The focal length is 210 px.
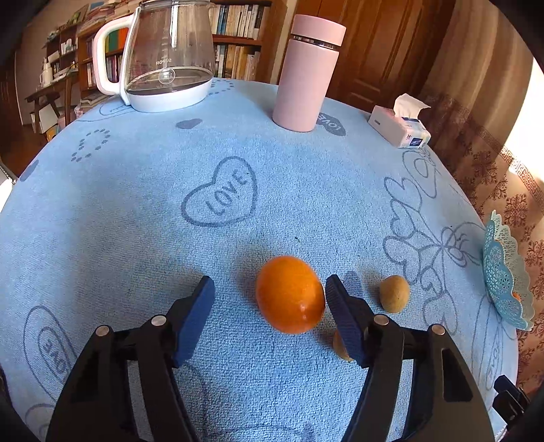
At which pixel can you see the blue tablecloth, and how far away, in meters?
[136,210], 0.138 meters

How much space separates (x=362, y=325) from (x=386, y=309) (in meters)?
0.075

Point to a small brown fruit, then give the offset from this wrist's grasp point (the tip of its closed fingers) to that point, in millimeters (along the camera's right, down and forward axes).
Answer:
(394, 294), offset (86, 13, -11)

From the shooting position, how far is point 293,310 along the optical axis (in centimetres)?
9.3

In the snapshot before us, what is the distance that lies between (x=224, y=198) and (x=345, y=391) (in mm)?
164

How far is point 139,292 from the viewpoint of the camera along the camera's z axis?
10.5cm

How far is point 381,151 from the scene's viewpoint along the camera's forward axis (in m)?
0.282

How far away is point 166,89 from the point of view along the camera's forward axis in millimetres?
214

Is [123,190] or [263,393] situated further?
[123,190]

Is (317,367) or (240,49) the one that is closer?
(317,367)

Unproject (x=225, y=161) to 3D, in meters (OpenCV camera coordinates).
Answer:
(-0.042, -0.059, 0.189)

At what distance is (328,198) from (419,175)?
209mm

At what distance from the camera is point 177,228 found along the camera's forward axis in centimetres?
13.8

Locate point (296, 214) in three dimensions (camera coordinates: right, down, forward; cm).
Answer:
(2.2, -0.8, 16.9)

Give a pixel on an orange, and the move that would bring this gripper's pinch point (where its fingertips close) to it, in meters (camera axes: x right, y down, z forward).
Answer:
[288, 294], offset (0.009, -0.002, -0.036)

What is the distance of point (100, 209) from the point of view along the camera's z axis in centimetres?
12.8

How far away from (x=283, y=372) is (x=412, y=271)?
143 millimetres

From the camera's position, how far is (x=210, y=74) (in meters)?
0.257

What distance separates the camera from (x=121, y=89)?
0.209 meters
